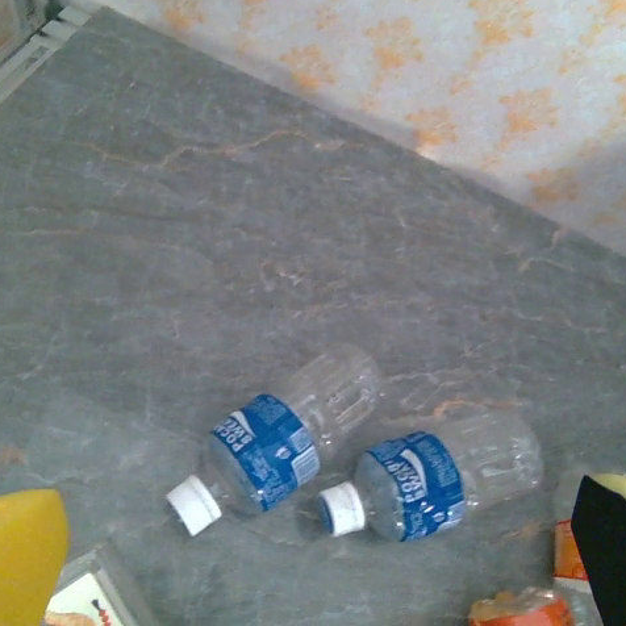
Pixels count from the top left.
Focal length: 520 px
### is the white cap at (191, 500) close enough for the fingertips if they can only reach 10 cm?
Nope.

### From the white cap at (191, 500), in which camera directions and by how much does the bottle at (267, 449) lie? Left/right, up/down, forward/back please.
Right: 4.4 cm / up: 2.8 cm / forward: 0.8 cm.

